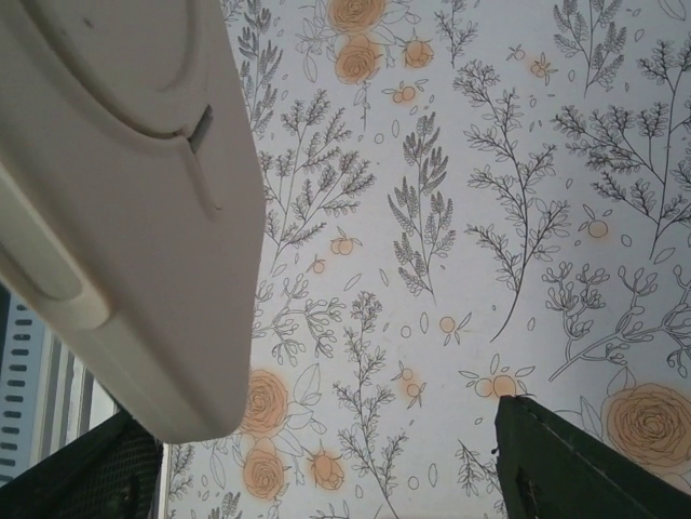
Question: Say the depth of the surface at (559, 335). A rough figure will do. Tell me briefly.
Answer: 24 centimetres from the camera.

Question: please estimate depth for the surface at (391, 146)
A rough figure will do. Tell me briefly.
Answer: 28 centimetres or so.

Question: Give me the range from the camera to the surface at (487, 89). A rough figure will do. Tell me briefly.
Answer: It's roughly 27 centimetres from the lens.

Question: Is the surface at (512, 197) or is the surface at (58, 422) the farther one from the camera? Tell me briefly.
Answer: That's the surface at (58, 422).

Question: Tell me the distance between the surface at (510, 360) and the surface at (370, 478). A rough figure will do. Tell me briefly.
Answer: About 10 centimetres, straight-line.

